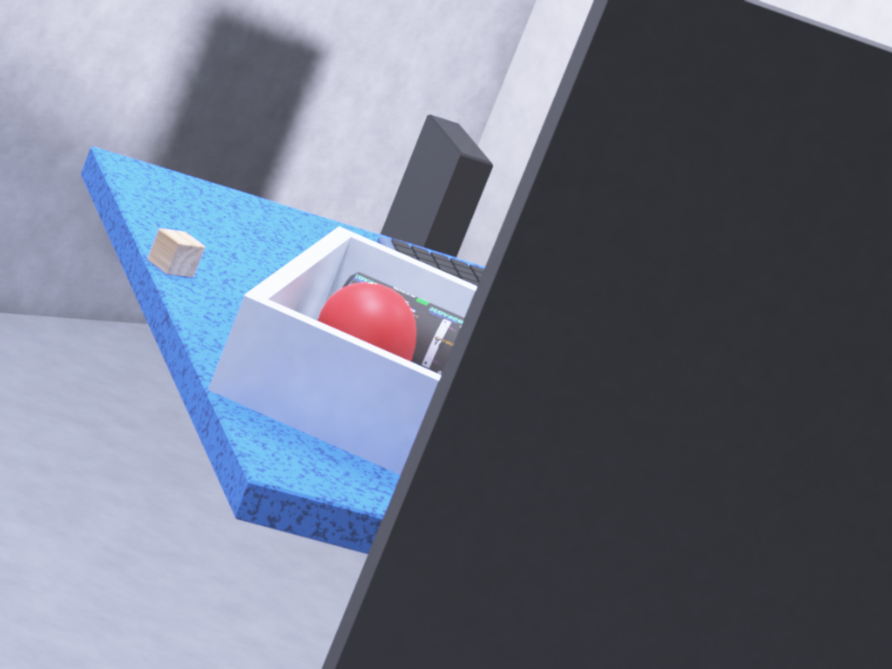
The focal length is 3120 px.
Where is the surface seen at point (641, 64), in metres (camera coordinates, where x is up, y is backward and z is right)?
(0.149, -1.716, 0.107)

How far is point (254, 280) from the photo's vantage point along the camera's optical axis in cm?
254.3

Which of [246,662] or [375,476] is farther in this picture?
[246,662]

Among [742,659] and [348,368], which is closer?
[742,659]

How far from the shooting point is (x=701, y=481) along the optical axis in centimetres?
181.8

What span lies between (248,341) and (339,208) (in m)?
3.44

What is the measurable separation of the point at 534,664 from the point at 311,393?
43.2 centimetres

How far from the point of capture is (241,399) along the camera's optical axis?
7.291 feet

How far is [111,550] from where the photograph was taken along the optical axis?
14.345 feet

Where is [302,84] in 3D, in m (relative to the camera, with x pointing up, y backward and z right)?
(0.435, -5.431, -0.249)

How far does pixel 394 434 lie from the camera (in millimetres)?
2206

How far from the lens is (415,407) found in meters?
2.20

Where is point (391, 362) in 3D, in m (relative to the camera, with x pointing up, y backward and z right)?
(-0.020, -2.196, -0.038)

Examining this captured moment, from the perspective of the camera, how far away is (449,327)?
7.708ft

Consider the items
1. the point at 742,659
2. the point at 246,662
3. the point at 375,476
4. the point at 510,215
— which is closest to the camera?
the point at 510,215

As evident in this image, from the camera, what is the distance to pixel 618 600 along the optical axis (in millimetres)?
1833

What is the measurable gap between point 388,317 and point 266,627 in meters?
2.12

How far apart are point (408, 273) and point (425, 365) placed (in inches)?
6.14

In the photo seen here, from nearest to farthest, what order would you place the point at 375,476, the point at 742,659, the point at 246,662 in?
the point at 742,659, the point at 375,476, the point at 246,662

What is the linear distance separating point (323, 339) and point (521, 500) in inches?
17.24

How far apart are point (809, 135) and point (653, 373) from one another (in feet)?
0.53

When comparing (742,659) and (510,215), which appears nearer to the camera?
(510,215)

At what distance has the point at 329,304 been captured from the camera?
227.8cm
